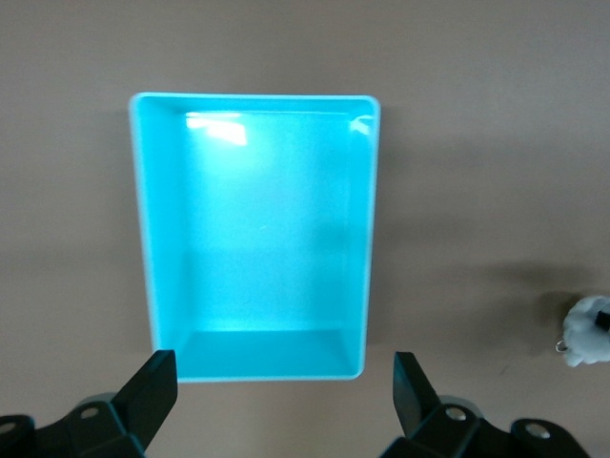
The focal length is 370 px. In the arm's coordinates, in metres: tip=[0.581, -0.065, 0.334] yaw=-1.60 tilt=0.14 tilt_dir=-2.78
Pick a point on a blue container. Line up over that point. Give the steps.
Blue container: pixel (257, 183)
Where the gripper would land: (286, 224)
Offset right in the picture ≈ -0.035 m
Offset up in the picture ≈ 0.056 m
Picture right, in the arm's axes = (cos(yaw), sin(yaw)) = (cos(-1.60), sin(-1.60)) = (-0.029, -1.000)
Picture up, in the arm's axes = (-sin(yaw), cos(yaw)) = (1.000, -0.029)
Move = offset right * picture right + offset up * picture up = -0.035 * (-0.029, -1.000) + 0.056 * (1.000, -0.029) = (0.057, 0.033) m
Target = tip + move = (0.581, -0.065) + (0.057, 0.033) = (0.638, -0.032) m
Length of the move = sqrt(0.057^2 + 0.033^2) = 0.066 m
Lined up before the move (within 0.02 m)? 0.066 >= 0.02, so no
